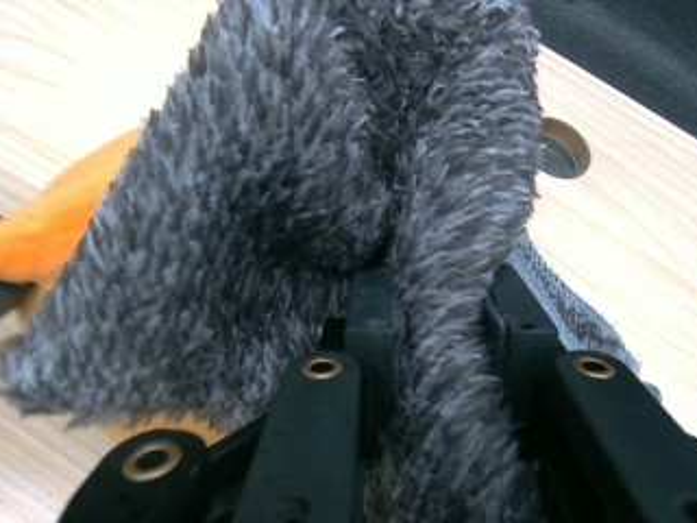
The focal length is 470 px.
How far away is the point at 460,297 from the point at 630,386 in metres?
0.03

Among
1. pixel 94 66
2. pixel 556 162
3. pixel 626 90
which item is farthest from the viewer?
pixel 626 90

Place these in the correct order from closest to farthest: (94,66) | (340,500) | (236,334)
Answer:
1. (340,500)
2. (236,334)
3. (94,66)

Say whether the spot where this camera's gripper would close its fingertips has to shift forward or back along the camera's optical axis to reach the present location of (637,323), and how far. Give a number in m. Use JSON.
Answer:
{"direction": "forward", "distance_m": 0.149}

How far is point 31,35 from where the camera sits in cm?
28.4

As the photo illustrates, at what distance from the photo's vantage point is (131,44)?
0.29 m

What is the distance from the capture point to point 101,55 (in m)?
0.28

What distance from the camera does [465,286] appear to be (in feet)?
0.29

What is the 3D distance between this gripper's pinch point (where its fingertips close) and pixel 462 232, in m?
0.03

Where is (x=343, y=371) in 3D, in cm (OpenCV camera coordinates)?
(-0.1, 1.7, 7.3)

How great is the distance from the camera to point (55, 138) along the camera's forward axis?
0.26m

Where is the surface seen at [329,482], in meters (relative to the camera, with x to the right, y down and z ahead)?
(-0.002, 0.024, 0.052)

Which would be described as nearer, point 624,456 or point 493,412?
point 624,456

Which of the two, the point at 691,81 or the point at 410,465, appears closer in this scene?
the point at 410,465

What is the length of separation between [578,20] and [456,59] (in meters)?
1.58

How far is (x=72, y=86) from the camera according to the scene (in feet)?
0.90

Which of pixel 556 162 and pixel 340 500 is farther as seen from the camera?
pixel 556 162

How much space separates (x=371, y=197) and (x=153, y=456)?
59 millimetres

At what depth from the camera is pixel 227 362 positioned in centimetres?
10.1

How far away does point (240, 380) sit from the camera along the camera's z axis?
103mm

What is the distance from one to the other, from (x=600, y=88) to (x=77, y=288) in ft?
1.19

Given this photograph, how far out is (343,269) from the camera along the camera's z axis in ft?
0.36

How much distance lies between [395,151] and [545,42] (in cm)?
145.4

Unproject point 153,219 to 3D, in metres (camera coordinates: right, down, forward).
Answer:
(-0.033, -0.007, 0.084)

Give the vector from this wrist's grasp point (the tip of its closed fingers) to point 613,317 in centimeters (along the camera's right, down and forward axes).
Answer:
(13.4, 2.3, 14.8)

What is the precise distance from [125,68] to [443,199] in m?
0.26

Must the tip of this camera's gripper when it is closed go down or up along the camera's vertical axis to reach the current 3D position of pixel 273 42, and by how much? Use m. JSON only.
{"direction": "up", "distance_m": 0.045}
